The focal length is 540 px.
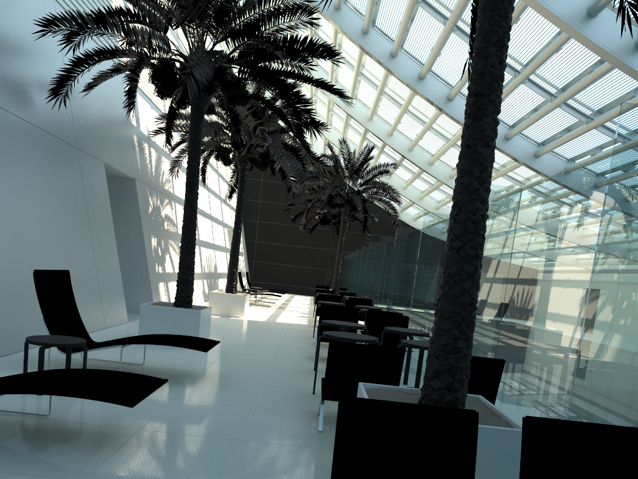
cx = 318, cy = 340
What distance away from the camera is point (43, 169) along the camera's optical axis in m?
8.41

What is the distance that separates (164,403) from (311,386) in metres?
2.20

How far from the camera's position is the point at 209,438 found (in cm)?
456

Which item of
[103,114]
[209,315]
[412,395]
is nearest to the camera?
[412,395]

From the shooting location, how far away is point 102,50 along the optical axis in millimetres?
8708

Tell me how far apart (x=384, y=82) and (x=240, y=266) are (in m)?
15.7

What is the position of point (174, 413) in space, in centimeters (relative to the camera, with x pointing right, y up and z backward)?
(-138, -69, -519)

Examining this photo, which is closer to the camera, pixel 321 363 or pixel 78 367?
pixel 78 367

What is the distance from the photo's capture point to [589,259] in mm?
4347

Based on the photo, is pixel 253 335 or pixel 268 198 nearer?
pixel 253 335

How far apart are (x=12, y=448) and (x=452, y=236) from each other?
3.45 meters

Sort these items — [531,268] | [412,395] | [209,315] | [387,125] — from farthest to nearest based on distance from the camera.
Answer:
[387,125]
[209,315]
[531,268]
[412,395]

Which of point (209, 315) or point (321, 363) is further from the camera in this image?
point (209, 315)

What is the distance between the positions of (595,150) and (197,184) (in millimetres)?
10278

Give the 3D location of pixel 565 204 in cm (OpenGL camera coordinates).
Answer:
(221, 122, -487)

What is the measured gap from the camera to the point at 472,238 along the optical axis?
3708 millimetres

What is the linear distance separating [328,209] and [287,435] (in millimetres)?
27464

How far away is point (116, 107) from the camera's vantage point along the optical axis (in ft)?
39.9

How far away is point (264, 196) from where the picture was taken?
33.3 m

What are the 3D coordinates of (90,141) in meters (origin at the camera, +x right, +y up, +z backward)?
(-4.39, 3.82, -10.44)

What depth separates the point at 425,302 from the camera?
29.4 ft

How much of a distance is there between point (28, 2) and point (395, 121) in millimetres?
12934

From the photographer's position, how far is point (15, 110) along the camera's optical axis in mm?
7779
